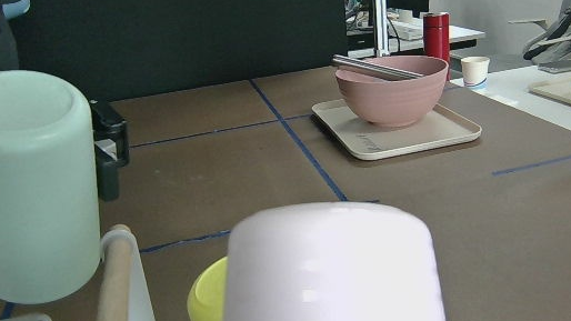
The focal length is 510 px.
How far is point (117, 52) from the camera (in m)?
1.31
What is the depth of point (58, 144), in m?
0.25
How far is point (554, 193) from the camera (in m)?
0.63
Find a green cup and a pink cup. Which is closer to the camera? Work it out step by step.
Green cup: pixel (23, 183), depth ≈ 24.3 cm
Pink cup: pixel (336, 299), depth ≈ 11.0 cm
Comparison: 11.0 < 24.3
Answer: pink cup
